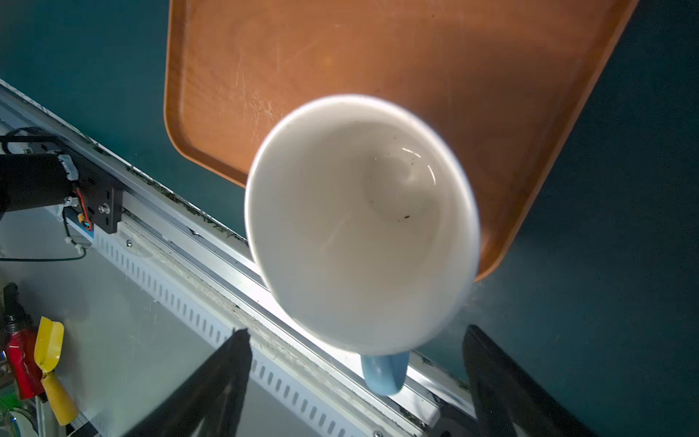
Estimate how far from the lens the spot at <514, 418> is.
68 millimetres
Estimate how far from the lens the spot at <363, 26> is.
167 millimetres
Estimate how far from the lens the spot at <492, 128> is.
149 millimetres
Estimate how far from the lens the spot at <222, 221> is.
249 millimetres
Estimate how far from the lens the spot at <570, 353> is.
157 millimetres
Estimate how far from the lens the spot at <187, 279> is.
282 millimetres
